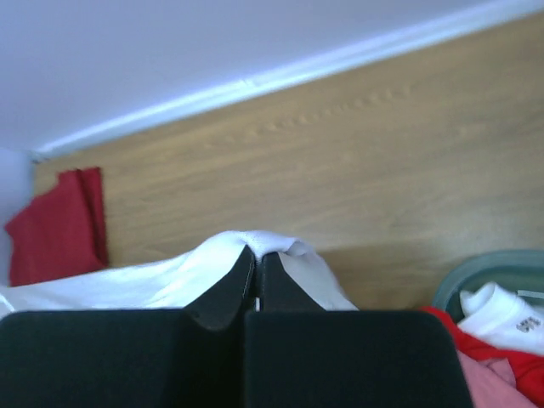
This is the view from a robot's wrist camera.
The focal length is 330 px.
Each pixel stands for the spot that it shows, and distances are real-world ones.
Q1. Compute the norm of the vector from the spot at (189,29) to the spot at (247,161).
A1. around 8.1 inches

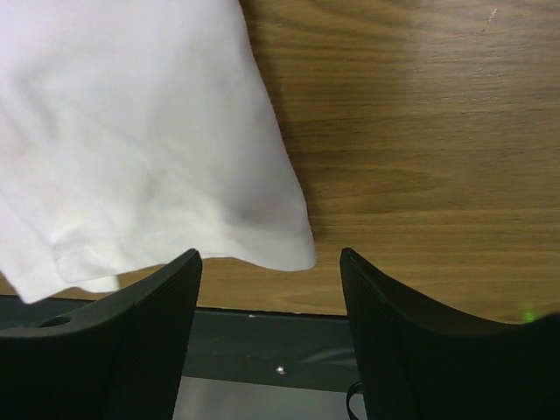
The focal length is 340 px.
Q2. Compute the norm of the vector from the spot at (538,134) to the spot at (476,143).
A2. around 0.8 inches

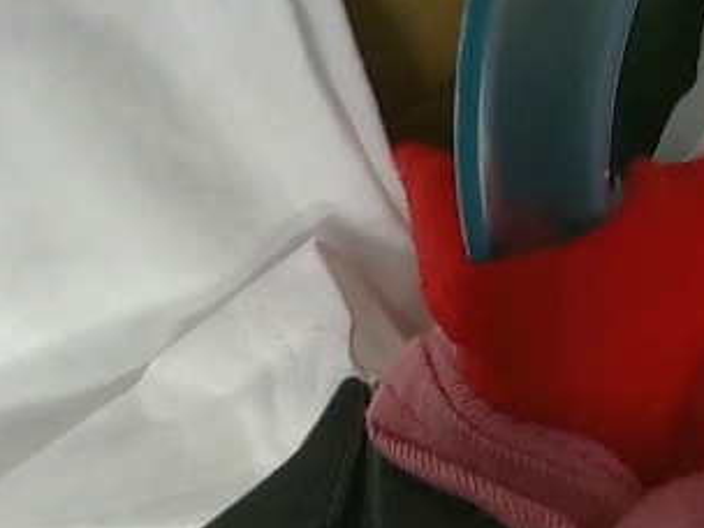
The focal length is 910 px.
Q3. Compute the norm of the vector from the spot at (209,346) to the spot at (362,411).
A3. around 2.9 inches

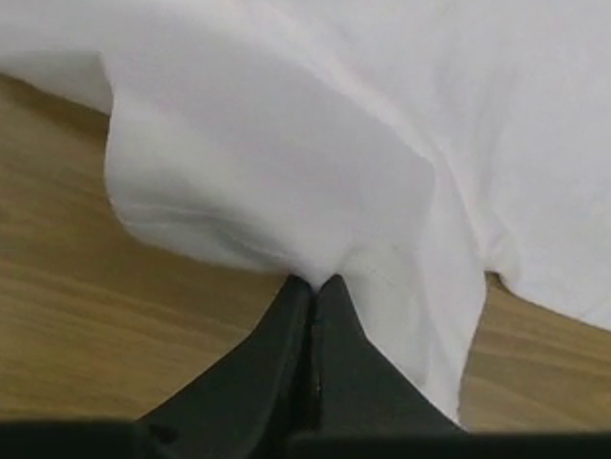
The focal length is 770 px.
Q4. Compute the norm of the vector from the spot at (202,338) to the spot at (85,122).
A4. around 3.3 inches

